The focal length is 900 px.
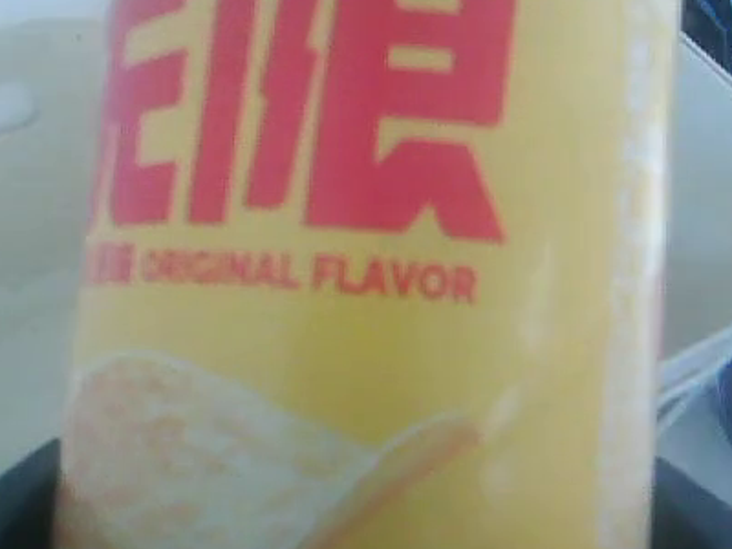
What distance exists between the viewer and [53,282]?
457mm

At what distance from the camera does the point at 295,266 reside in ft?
0.241

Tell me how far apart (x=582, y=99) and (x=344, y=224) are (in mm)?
24

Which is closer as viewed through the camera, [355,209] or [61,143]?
[355,209]

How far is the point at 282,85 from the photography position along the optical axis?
0.246ft

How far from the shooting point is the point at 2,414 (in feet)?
1.362

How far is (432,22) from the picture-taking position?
7.5cm

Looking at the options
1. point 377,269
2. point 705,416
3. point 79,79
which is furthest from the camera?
point 705,416

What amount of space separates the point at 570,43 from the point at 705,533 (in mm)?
45

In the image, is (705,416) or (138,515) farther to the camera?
(705,416)

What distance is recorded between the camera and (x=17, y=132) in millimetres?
408

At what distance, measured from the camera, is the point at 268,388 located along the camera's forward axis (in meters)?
0.073

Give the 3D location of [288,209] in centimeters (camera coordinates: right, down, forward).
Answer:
(-0.6, -0.5, 7.4)

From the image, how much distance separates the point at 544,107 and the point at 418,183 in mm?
13

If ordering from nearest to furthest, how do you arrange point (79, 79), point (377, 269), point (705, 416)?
point (377, 269) < point (79, 79) < point (705, 416)

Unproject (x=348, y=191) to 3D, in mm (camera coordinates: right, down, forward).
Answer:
(-1, -7, 74)

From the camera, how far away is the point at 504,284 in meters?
0.075

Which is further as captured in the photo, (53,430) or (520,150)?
(53,430)

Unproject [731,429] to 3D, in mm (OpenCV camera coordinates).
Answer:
(171, 73, 429)

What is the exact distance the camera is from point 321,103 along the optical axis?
0.074 m

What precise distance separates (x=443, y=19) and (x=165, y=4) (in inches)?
0.96

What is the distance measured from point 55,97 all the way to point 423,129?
36.0cm
